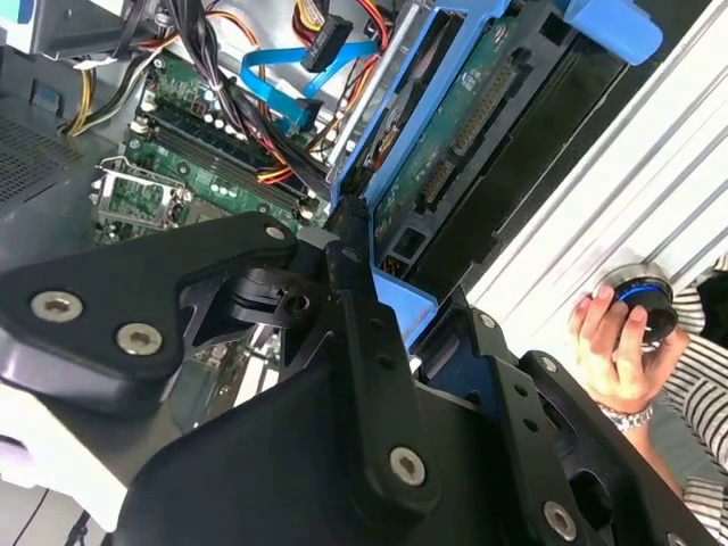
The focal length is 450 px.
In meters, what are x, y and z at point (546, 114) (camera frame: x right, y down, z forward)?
(0.043, -0.037, 0.106)

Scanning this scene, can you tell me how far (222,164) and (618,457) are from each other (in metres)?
0.355

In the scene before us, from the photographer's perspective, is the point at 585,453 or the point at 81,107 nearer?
the point at 585,453

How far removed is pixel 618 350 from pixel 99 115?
19.56 inches

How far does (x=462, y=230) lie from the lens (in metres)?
0.123

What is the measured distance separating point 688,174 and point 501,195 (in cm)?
38.6

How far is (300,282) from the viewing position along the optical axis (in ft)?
0.354

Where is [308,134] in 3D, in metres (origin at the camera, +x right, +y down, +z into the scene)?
(-0.044, -0.114, 0.377)

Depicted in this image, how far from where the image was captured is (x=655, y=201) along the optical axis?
0.412 meters

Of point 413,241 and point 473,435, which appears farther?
point 413,241

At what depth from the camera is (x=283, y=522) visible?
5.6 cm

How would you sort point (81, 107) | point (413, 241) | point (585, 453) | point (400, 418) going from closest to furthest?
point (400, 418) → point (585, 453) → point (413, 241) → point (81, 107)

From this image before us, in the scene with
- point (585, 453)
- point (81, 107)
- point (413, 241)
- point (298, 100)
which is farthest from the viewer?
point (81, 107)

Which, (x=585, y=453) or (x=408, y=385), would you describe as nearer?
(x=408, y=385)

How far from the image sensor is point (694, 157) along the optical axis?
1.279 ft

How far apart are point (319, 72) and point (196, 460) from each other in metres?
0.181

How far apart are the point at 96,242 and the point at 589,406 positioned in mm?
462

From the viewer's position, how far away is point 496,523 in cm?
6.8

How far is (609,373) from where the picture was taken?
0.432 m

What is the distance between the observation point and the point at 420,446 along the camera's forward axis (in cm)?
6.6

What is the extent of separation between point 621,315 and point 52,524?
1.576m

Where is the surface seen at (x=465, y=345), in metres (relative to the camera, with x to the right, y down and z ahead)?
(0.026, 0.019, 0.115)

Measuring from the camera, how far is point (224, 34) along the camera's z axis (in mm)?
341
